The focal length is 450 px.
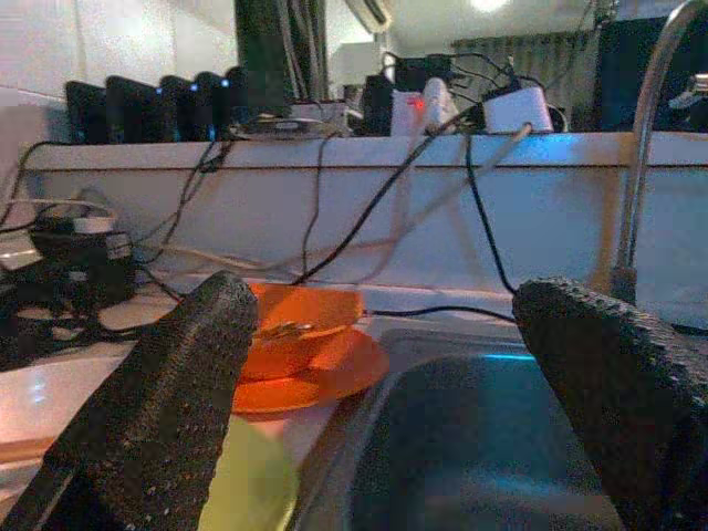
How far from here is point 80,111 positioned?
2.441ft

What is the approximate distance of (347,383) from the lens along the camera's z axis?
40.8cm

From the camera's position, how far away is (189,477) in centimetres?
6.9

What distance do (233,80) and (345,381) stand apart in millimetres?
492

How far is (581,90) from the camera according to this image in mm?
637

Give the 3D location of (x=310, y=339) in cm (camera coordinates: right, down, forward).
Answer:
(-4.1, 6.6, 39.8)

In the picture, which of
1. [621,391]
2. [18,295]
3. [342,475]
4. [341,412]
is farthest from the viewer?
[18,295]

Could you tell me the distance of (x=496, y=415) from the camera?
0.50 meters

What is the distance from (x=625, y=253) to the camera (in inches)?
18.82

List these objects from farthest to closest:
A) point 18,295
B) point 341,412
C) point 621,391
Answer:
1. point 18,295
2. point 341,412
3. point 621,391

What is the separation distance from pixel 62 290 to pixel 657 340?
2.340ft

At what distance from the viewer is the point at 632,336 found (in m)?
0.07

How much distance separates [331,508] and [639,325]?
0.25 metres

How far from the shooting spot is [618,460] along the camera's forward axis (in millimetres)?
68

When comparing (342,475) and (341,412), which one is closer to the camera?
(342,475)

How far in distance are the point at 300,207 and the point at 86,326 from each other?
30.5cm

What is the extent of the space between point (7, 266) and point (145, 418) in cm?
69.0

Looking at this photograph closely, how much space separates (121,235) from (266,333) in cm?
41.6

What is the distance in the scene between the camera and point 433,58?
1.955 feet

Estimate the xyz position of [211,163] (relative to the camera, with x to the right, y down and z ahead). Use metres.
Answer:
(-0.176, -0.125, 0.541)

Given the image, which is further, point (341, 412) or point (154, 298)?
point (154, 298)

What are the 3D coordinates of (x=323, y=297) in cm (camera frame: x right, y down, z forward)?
(-3.8, 3.7, 51.8)

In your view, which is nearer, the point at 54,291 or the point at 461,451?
the point at 461,451
